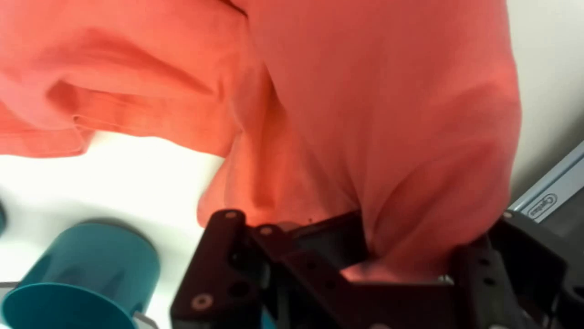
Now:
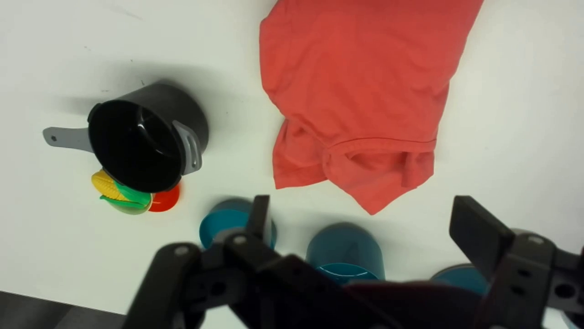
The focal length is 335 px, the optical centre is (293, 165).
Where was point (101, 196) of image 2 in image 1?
out of view
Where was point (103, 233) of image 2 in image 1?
out of view
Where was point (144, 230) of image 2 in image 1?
out of view
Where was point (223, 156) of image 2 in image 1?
out of view
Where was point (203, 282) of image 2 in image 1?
on the gripper
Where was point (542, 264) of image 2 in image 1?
on the gripper
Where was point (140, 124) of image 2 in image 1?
out of view
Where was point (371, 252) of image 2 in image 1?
[132, 267]
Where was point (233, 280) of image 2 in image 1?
on the gripper
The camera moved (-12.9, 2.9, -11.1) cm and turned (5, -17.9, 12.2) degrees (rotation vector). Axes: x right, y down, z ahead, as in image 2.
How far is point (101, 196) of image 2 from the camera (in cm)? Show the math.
In image 1: out of view, so can't triangulate
Depth by eye: about 45.2 cm
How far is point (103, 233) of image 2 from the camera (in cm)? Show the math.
In image 1: out of view, so can't triangulate
Depth by eye: about 58.0 cm
